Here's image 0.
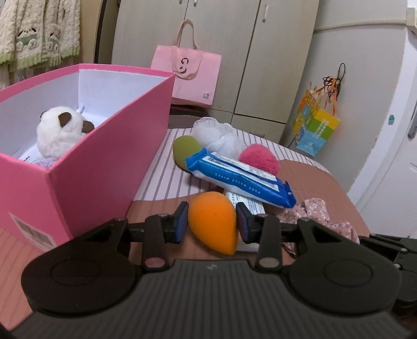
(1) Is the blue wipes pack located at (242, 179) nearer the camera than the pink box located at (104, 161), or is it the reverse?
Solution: The pink box
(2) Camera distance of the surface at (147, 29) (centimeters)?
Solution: 76.1cm
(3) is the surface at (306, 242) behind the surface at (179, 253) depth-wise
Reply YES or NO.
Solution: NO
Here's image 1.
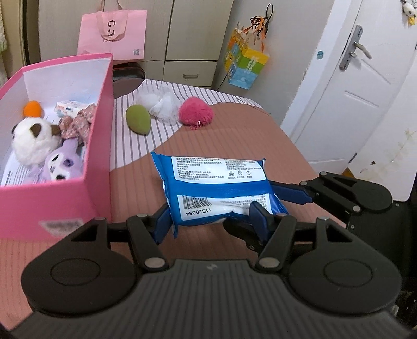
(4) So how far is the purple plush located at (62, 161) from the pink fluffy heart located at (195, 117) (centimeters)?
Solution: 22.9cm
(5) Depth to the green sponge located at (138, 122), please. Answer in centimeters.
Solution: 29.5cm
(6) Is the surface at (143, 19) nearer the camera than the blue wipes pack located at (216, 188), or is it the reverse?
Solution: The blue wipes pack located at (216, 188)
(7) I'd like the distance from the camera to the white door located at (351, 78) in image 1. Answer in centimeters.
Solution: 64.6cm
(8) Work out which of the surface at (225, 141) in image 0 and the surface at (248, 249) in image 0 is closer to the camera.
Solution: The surface at (248, 249) in image 0
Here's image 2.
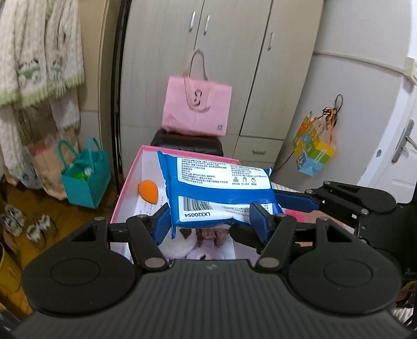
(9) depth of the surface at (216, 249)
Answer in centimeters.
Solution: 30.4cm
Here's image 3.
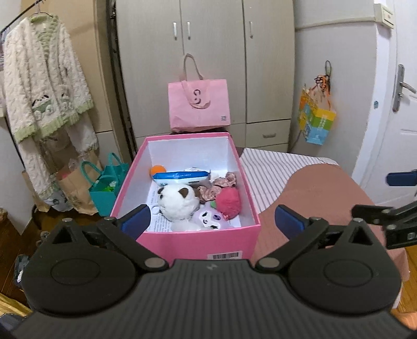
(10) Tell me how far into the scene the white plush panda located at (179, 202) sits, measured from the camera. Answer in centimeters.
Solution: 34.1cm
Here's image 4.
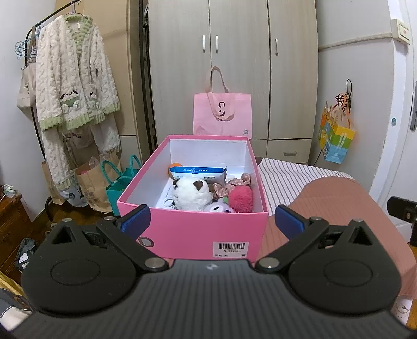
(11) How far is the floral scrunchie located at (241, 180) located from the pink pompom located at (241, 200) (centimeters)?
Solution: 8.0cm
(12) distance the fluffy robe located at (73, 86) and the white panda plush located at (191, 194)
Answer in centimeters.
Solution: 88.4cm
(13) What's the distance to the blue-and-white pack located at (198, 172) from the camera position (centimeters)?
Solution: 39.8cm
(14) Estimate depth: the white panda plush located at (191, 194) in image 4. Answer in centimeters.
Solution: 35.2cm
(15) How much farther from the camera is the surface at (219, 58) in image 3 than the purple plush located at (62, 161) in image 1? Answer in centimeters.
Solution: 79.4cm
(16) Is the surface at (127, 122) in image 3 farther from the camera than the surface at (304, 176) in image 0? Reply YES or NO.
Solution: YES
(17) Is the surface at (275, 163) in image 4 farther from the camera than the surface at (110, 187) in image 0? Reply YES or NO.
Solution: YES
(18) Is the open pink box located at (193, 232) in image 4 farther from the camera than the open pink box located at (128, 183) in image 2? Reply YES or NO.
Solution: NO
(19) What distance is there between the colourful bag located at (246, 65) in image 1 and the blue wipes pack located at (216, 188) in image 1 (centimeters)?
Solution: 73.1cm
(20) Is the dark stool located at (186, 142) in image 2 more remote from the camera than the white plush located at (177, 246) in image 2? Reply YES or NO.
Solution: YES
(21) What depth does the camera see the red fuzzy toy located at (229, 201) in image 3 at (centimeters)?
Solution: 34.8cm
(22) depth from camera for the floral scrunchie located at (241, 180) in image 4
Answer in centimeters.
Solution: 41.7cm
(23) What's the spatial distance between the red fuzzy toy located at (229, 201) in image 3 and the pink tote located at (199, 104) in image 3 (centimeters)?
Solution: 73.7cm
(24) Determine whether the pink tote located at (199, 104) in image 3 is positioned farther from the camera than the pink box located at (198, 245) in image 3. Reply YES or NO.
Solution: YES
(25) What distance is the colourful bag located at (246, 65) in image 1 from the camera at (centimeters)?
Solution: 73.8cm
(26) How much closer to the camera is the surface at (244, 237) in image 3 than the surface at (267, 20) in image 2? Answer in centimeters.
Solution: 56.6cm
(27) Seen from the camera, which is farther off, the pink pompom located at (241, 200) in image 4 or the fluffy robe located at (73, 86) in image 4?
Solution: The fluffy robe
